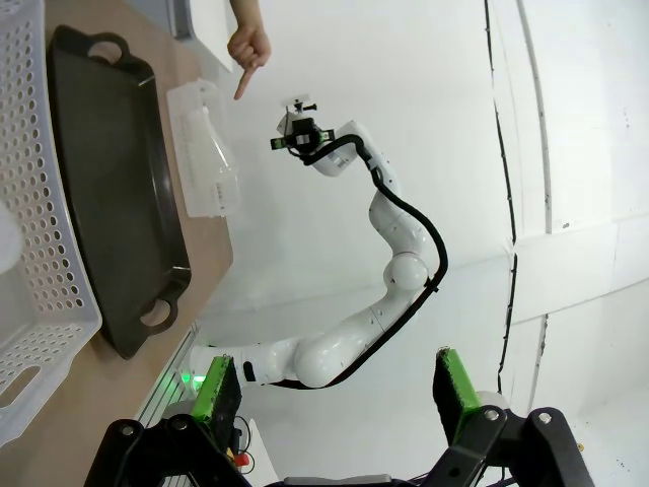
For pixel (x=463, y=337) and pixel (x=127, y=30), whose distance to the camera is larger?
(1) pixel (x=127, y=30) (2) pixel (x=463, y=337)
2
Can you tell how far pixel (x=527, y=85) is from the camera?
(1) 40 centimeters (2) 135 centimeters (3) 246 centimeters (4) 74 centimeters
2
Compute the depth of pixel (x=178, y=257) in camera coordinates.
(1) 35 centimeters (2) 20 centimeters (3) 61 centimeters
3
